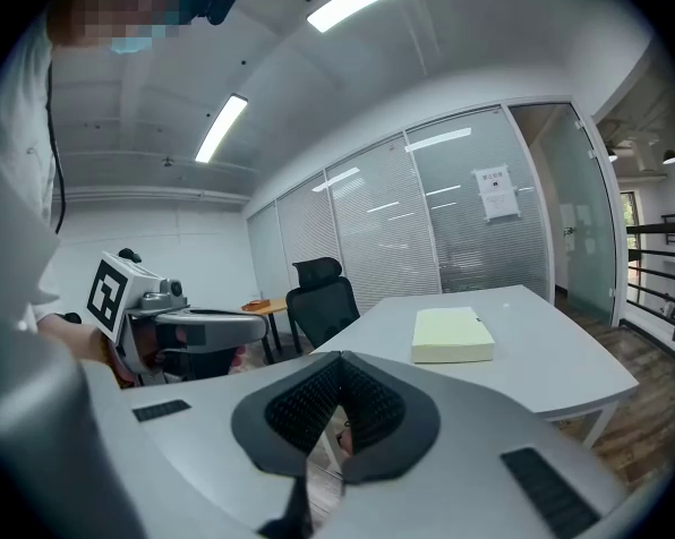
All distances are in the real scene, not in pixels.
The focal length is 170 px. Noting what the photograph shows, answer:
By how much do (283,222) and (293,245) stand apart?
379 millimetres

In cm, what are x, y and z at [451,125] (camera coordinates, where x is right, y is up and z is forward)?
(95.8, 124.1, 104.0)

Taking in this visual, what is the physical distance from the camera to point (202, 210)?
2.392 meters

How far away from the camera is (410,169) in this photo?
52.23 inches

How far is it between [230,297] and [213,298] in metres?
0.276

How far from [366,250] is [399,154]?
3.176 ft

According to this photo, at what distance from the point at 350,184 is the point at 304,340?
2.052 m

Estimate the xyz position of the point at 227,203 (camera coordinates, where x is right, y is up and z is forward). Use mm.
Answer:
(-1997, 1197, 2717)

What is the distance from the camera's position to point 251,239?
9.305 feet

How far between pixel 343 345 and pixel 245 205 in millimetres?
3163

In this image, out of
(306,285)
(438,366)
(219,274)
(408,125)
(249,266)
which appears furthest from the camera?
(249,266)

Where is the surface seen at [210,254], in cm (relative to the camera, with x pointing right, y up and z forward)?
(-206.2, 25.1, 243.6)

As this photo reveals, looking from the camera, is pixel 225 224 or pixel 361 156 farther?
pixel 225 224

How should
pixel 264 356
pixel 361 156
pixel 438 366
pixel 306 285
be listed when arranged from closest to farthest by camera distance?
1. pixel 438 366
2. pixel 306 285
3. pixel 361 156
4. pixel 264 356

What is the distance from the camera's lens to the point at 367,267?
1696 mm

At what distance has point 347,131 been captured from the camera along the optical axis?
1575mm

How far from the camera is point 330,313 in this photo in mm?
855

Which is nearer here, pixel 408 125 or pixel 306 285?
pixel 306 285

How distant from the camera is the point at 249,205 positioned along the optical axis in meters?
2.730

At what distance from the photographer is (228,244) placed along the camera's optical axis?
2.665m

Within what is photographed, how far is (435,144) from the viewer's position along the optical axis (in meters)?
1.161

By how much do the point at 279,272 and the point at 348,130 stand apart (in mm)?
2032
